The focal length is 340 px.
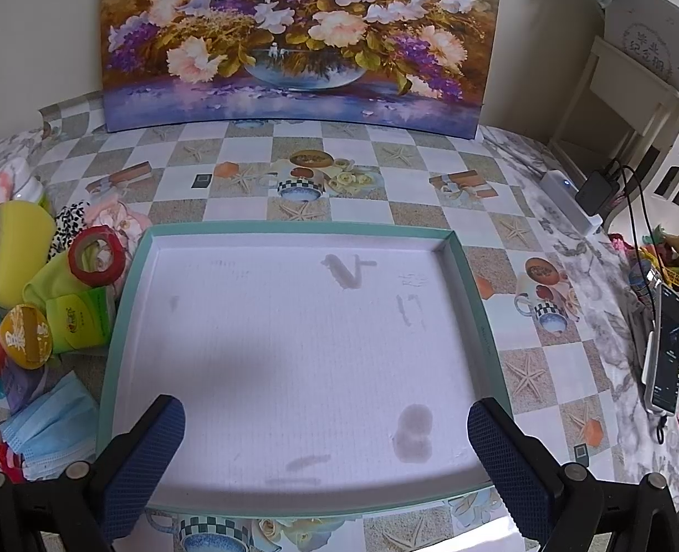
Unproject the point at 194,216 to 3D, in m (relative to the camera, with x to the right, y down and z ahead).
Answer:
(-0.148, -0.063, 0.324)

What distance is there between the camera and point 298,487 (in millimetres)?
193

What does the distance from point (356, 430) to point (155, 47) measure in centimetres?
52.6

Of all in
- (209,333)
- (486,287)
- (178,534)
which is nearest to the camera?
(178,534)

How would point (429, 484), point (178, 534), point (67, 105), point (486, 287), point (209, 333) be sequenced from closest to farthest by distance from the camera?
point (178, 534), point (429, 484), point (209, 333), point (486, 287), point (67, 105)

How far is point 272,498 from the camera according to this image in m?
0.186

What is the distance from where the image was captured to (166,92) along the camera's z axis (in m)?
0.393

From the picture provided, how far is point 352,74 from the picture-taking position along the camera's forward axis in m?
0.422

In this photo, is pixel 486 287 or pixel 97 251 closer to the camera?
pixel 97 251

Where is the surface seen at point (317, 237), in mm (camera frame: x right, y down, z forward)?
(-20, -35, 309)

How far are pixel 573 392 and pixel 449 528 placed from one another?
0.183 metres

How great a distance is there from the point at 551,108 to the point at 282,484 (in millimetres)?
768

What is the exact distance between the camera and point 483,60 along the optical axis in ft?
1.359

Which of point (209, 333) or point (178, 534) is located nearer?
point (178, 534)

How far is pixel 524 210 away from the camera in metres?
0.411

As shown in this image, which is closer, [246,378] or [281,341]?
[246,378]

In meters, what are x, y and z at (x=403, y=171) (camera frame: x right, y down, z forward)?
(0.081, -0.131, 0.409)

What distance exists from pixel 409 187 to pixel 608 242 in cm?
35.6

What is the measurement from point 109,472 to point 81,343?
0.213 metres

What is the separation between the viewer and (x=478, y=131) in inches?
20.77

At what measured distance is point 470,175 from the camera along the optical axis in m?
0.432

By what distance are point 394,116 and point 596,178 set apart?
31.5 centimetres

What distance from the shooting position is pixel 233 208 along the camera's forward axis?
0.336m
